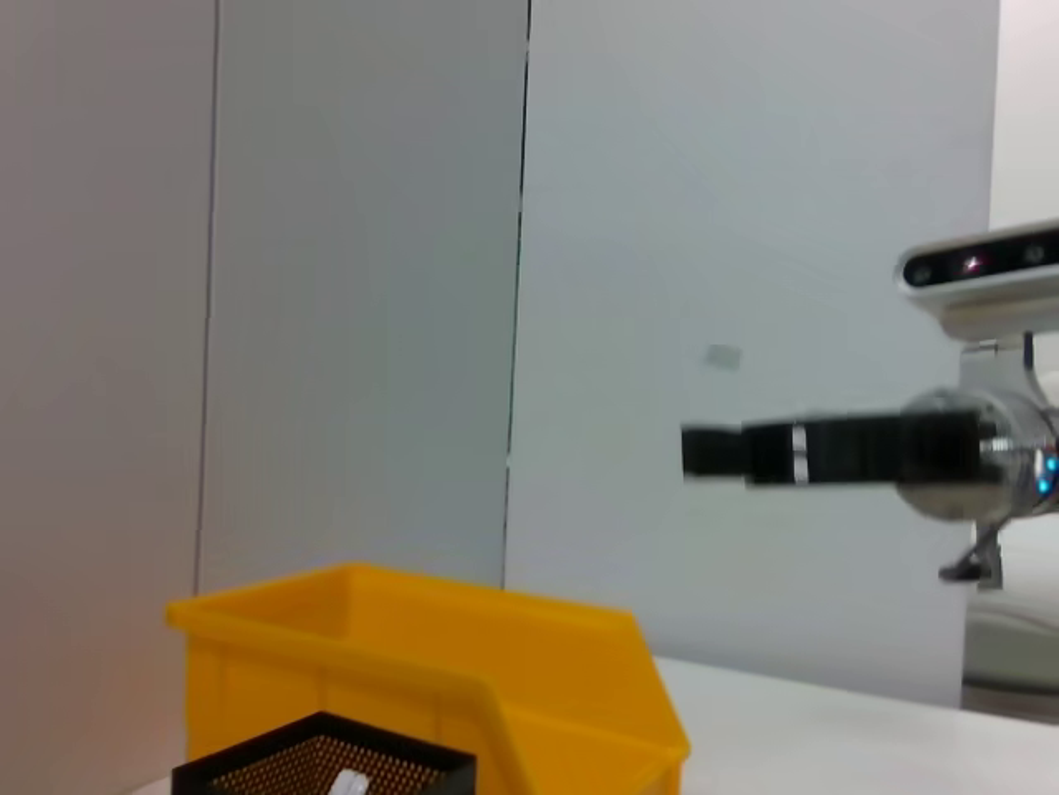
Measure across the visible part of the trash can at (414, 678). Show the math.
True size ≈ 24.1 cm
Endpoints: (186, 651), (675, 710)
Apparent size = sqrt((675 - 186)^2 + (710 - 651)^2) = 493 px
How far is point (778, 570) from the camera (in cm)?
88.0
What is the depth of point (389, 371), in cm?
77.5
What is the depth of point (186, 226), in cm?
58.4
